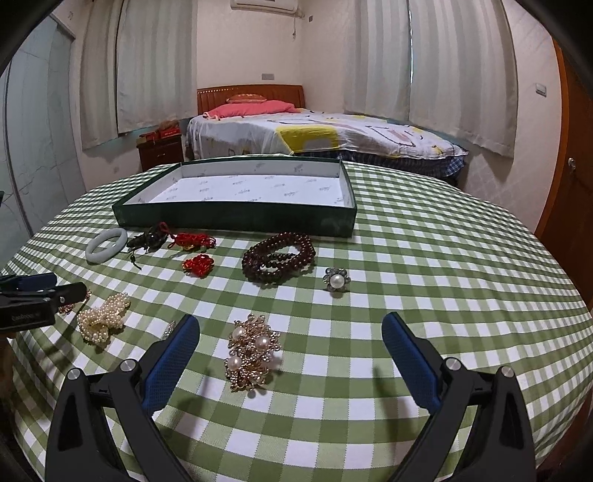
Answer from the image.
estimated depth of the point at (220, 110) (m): 1.831
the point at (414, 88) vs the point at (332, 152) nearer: point at (332, 152)
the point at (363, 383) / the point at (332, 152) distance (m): 0.704
